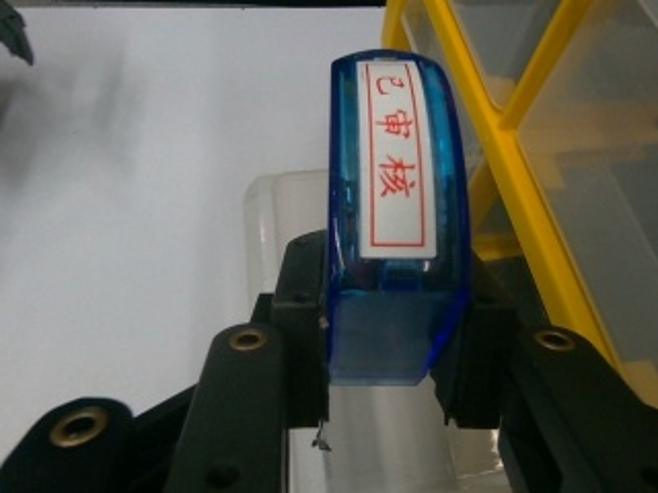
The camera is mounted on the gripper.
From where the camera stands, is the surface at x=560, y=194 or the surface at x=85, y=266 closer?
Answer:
surface at x=560, y=194
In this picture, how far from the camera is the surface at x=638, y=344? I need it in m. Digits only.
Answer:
0.117
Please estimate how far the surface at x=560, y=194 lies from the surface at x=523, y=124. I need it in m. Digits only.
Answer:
0.032
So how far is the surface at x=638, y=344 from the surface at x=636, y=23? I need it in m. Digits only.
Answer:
0.082
